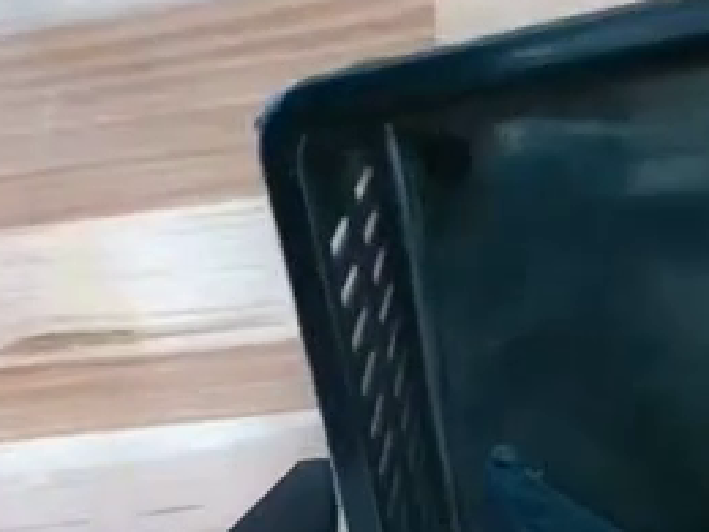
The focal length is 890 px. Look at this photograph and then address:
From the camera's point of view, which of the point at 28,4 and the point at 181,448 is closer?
the point at 28,4

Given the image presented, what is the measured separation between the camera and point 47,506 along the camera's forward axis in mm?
182

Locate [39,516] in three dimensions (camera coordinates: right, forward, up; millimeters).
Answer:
(-67, 182, -53)

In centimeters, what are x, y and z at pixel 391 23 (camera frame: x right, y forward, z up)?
(0.6, 15.1, 4.0)

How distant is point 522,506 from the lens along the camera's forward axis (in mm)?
90

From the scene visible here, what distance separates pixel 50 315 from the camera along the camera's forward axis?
0.548 ft

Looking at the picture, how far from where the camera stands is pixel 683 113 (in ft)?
0.51

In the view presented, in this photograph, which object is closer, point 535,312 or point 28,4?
point 28,4

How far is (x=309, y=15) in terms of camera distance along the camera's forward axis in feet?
0.49

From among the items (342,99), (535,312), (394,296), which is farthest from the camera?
(535,312)

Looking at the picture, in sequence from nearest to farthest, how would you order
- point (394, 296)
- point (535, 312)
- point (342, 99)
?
point (342, 99) → point (394, 296) → point (535, 312)

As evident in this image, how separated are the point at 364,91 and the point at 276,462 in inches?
3.95

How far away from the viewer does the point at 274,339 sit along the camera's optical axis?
0.559ft

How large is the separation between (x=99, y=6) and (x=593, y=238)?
9.4 centimetres

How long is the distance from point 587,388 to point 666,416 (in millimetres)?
18

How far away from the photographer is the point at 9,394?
17.2 centimetres

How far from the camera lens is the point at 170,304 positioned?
167 mm

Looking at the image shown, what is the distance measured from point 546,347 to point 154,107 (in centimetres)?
8.5

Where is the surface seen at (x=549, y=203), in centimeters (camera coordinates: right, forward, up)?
(3.5, 16.1, 1.1)

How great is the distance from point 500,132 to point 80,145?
2.87 inches

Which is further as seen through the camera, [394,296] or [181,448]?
[181,448]

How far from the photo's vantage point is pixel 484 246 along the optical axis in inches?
6.43

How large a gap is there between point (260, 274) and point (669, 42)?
8.7 centimetres
